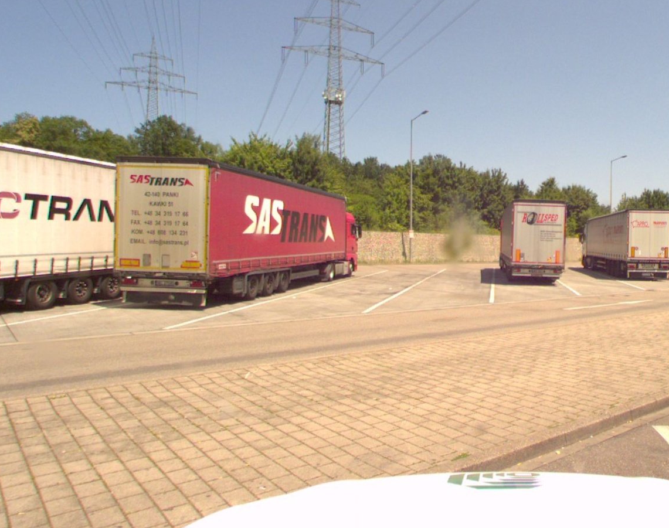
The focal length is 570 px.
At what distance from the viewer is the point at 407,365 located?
24.0 feet

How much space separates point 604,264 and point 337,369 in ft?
118

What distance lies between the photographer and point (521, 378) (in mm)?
6292

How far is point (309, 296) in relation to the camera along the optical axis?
2035 centimetres

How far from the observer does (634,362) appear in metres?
6.78

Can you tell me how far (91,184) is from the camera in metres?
18.6

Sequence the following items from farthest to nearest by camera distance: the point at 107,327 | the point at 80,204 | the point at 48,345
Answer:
the point at 80,204 > the point at 107,327 > the point at 48,345

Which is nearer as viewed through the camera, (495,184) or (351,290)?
(351,290)

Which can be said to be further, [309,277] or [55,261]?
[309,277]

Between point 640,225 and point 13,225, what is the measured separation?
27.1m

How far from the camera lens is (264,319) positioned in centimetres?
1497

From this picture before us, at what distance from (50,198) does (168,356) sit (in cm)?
926

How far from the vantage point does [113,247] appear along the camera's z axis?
64.1 ft

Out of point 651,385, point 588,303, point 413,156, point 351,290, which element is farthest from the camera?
point 413,156

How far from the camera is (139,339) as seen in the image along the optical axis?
11942 millimetres

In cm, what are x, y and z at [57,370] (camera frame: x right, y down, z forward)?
(-347, 139, 881)

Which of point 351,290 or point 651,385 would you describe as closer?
point 651,385

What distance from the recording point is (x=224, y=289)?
59.7 ft

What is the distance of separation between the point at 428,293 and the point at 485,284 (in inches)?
223

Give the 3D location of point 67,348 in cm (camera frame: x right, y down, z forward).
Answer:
(-428, 141, 1124)

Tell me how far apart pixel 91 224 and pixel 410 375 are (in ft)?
46.8

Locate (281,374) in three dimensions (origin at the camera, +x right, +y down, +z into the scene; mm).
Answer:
(-531, 1280, 7109)

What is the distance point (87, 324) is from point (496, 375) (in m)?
10.9
